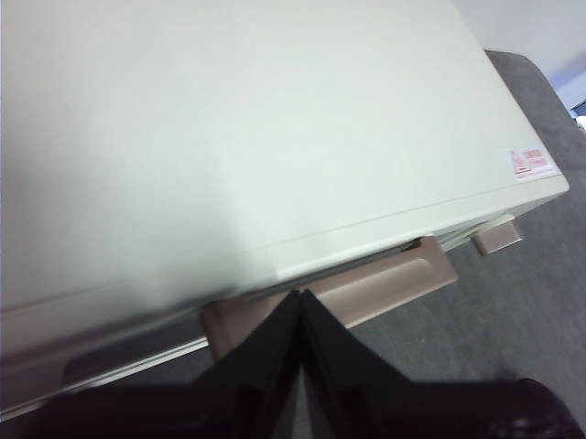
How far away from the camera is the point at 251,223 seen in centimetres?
15.5

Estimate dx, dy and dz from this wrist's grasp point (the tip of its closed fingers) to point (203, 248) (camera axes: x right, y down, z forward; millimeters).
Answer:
(-34, -20, 19)

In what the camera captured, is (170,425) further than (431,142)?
No

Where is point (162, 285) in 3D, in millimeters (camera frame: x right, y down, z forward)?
(-43, 21, 130)

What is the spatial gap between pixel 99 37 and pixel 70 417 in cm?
15.2

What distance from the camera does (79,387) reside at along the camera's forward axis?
19.7 cm

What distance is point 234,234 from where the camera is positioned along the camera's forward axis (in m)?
0.150

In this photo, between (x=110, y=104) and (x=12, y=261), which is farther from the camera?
(x=110, y=104)

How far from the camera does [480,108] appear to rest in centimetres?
27.8

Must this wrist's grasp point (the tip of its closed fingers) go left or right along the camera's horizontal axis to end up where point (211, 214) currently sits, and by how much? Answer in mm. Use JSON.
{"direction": "left", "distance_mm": 33}

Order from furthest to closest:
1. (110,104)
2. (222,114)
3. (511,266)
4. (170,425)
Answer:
1. (511,266)
2. (222,114)
3. (110,104)
4. (170,425)

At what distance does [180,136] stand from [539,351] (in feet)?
1.760

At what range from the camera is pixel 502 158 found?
26.3 cm

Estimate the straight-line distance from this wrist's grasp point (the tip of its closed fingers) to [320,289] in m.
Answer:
0.053

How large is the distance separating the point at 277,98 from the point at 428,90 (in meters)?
0.113

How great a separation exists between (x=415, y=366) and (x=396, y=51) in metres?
0.306

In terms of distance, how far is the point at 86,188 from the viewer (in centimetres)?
13.2

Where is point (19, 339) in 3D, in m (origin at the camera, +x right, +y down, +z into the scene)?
(-0.072, 0.031, 0.107)

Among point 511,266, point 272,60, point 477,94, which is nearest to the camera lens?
point 272,60

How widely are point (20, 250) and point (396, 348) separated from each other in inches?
14.73

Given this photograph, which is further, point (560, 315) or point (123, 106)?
point (560, 315)

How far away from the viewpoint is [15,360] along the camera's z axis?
10.8cm

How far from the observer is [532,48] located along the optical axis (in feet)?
3.120

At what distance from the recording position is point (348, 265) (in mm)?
192

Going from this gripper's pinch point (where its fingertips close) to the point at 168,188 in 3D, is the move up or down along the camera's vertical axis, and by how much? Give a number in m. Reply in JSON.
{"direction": "up", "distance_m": 0.041}

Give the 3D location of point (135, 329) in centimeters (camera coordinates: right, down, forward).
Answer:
(-5.0, 3.4, 12.8)
